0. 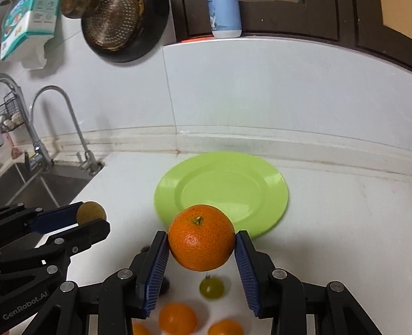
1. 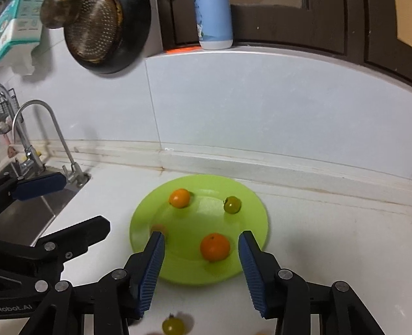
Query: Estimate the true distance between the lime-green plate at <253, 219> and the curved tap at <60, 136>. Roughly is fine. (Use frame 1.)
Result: 0.45 m
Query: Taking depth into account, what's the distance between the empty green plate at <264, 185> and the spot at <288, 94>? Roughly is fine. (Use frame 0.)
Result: 0.18 m
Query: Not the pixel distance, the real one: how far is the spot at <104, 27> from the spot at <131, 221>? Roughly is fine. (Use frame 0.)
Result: 0.38 m
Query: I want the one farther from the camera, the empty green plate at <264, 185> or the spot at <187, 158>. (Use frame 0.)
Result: the spot at <187, 158>
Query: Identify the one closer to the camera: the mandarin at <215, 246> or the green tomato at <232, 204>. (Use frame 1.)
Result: the mandarin
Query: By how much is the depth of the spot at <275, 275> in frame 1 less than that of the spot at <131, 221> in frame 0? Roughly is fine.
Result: 0.23 m
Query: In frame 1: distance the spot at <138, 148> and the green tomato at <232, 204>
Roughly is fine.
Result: 0.26 m
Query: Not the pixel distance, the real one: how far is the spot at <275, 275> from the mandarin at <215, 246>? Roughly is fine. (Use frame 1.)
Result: 0.18 m
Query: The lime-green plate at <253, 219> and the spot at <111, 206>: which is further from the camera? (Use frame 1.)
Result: the spot at <111, 206>
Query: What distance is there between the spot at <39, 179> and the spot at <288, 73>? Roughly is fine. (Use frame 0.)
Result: 0.77 m
